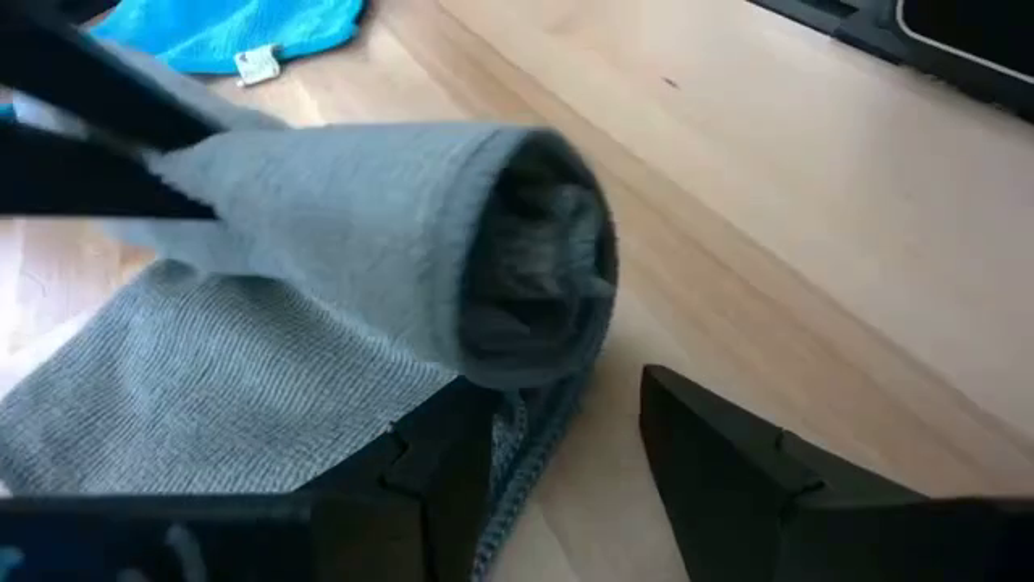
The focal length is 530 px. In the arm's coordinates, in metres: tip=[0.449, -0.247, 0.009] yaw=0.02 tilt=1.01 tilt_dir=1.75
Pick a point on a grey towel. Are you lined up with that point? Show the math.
Grey towel: at (399, 265)
Spot straight below the gripper: (569, 387)
Gap right in the image ~ -0.013 m
Gap up in the image ~ -0.007 m (measured in the arm's xy plane; from this camera angle, the point appears above the landing spot)
Image right, in the arm's axes = (cos(yaw), sin(yaw)) = (cos(0.02), sin(0.02)) = (1.000, 0.020)
Image up, in the arm's axes = (-sin(yaw), cos(yaw)) = (-0.020, 1.000)
Move = gap right * image right + gap up * image up = -0.013 * (1.000, 0.020) + (-0.007) * (-0.020, 1.000) = (-0.013, -0.007) m
Target = tip + move = (0.449, -0.247) + (-0.013, -0.007) = (0.436, -0.254) m
Length of the move = sqrt((-0.013)**2 + (-0.007)**2) = 0.015 m
Lined up (within 0.02 m)? 0.015 < 0.02, so yes
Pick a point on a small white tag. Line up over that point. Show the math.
Small white tag: at (256, 62)
Spot straight below the gripper: (569, 387)
Gap right in the image ~ -0.123 m
Gap up in the image ~ 0.161 m
Image right, in the arm's axes = (cos(yaw), sin(yaw)) = (cos(0.02), sin(0.02)) = (1.000, 0.020)
Image up, in the arm's axes = (-sin(yaw), cos(yaw)) = (-0.020, 1.000)
Move = gap right * image right + gap up * image up = -0.123 * (1.000, 0.020) + 0.161 * (-0.020, 1.000) = (-0.126, 0.159) m
Target = tip + move = (0.449, -0.247) + (-0.126, 0.159) = (0.323, -0.088) m
Length of the move = sqrt((-0.126)**2 + 0.159**2) = 0.203 m
Lined up to begin with (within 0.02 m)? 0.203 >= 0.02, so no
